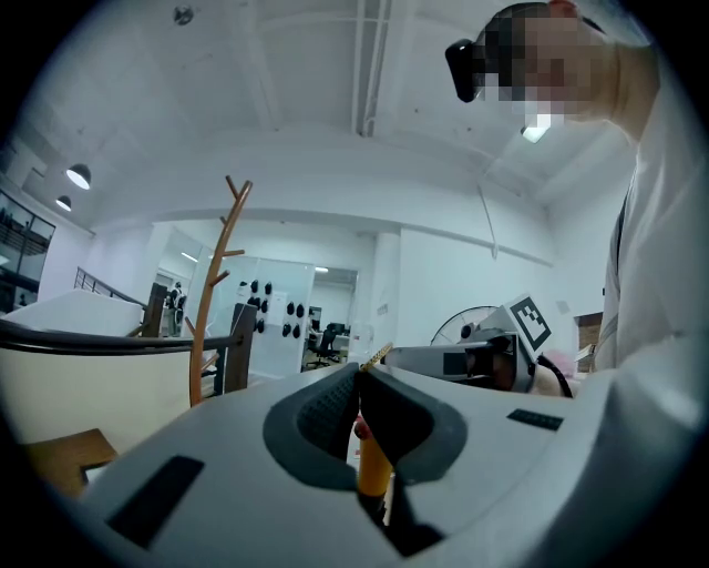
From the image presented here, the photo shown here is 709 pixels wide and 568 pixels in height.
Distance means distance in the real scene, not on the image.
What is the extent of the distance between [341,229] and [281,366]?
3.082m

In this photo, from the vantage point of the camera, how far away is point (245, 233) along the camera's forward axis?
3.381m

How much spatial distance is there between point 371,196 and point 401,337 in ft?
4.174

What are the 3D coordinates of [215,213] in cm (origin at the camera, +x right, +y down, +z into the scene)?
(-156.5, -76.6, 144.9)

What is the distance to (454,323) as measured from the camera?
1026 millimetres

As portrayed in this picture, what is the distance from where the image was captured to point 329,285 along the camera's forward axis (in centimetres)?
571.9

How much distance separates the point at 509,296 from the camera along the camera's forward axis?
53.40 inches

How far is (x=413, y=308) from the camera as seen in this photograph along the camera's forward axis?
1.291 m

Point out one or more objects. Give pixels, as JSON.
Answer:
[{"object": "handle", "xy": [373, 467]}]

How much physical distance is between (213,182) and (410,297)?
254.2 centimetres

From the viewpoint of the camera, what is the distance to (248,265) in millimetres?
3273

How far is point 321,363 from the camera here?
13.783 feet

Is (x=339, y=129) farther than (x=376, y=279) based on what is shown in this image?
No

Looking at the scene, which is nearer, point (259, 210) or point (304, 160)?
point (259, 210)

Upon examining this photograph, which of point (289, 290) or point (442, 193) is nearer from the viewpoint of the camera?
point (442, 193)

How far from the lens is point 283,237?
3428 millimetres

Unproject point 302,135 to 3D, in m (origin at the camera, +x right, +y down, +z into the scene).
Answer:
(-0.689, -1.874, 1.676)

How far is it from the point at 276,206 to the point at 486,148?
2.466 meters
